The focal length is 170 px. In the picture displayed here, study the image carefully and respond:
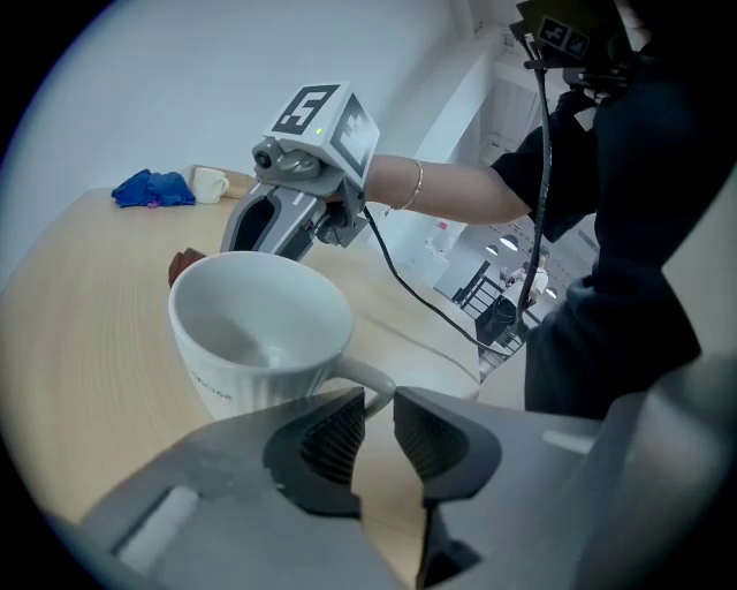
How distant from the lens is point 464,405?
70mm

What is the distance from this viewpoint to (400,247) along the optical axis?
1.538 m

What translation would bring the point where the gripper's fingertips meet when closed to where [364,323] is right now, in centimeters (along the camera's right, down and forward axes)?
(-1.8, -1.2, 15.9)

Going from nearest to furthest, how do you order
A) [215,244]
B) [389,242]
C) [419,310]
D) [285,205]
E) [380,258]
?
[285,205], [215,244], [419,310], [380,258], [389,242]

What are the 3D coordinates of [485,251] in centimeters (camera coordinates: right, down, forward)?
(200.1, -79.0, 266.5)

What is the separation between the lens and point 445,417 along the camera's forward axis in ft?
0.201

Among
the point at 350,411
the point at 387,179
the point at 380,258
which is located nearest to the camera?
the point at 350,411

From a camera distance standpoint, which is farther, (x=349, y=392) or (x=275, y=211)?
(x=275, y=211)

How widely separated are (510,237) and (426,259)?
7.108ft

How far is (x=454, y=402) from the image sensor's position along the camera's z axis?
7.5cm

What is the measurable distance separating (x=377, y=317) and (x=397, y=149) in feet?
4.048

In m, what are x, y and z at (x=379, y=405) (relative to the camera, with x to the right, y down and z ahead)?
(0.006, 0.070, 0.102)

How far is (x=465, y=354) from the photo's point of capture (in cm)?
34.5

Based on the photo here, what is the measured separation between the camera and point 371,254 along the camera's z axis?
2.138 ft

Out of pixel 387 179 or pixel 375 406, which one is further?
pixel 387 179

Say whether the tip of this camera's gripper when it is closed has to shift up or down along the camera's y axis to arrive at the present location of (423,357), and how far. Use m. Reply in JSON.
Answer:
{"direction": "down", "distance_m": 0.045}

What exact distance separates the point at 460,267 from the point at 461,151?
190.3 cm

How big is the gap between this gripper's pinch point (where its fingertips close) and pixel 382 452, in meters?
0.083

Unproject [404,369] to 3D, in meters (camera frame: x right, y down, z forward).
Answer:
(0.046, 0.099, 0.224)

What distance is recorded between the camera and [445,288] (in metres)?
3.109

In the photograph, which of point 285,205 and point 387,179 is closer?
point 285,205

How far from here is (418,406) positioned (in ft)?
0.254

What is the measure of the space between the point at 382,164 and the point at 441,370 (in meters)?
0.304

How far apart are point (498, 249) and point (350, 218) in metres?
3.334

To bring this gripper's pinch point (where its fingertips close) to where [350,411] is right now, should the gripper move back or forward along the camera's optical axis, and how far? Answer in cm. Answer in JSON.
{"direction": "back", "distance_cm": 2.7}

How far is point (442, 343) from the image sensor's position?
1.091 ft

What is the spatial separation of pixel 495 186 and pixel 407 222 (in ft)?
4.254
